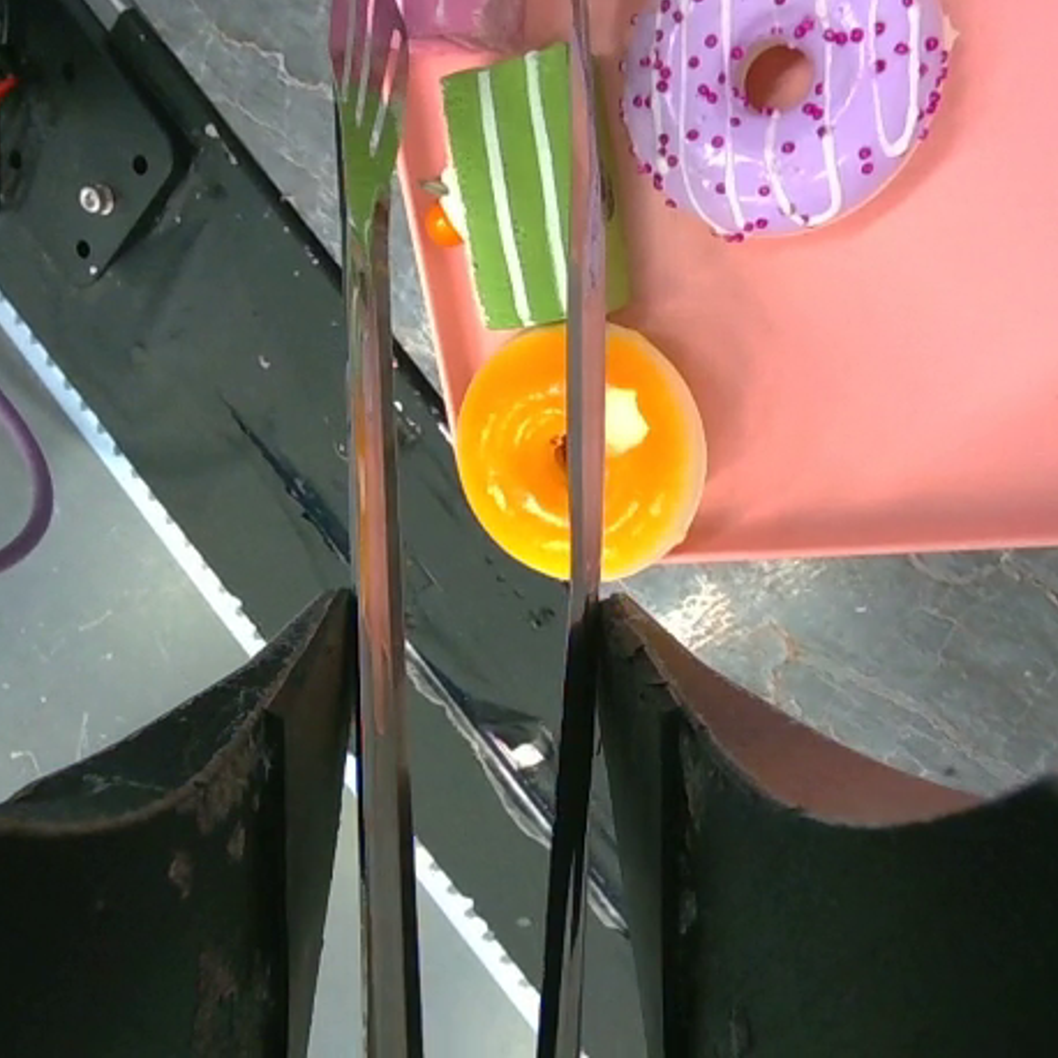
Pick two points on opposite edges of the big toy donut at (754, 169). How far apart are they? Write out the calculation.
Real size ~ 6.5 cm
Edge pixels: (624, 94), (939, 94)
Size in pixels = 939 - 624 = 315 px
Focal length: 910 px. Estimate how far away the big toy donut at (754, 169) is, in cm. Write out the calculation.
Distance = focal length * real size / size in pixels = 910 * 6.5 / 315 = 18.8 cm
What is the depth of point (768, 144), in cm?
19.5
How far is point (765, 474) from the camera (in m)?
0.246
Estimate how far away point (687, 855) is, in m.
0.087
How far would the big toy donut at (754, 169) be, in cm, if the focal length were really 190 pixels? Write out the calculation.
Distance = focal length * real size / size in pixels = 190 * 6.5 / 315 = 3.9 cm
